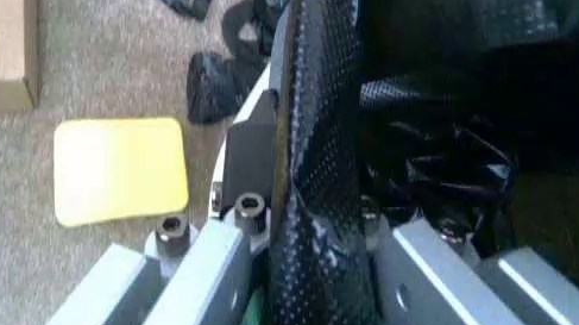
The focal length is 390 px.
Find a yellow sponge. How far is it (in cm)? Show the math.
Position in the image: (118, 168)
Endpoints: (53, 173), (184, 168)
Apparent size = sqrt((184 - 53)**2 + (173 - 168)**2) = 131 px
True size ~ 11.1 cm
Depth = focal length * true size / apparent size = 390 * 11.1 / 131 = 33.0 cm
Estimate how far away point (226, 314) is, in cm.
8.0
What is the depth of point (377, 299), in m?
0.093
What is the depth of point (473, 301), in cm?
6.8
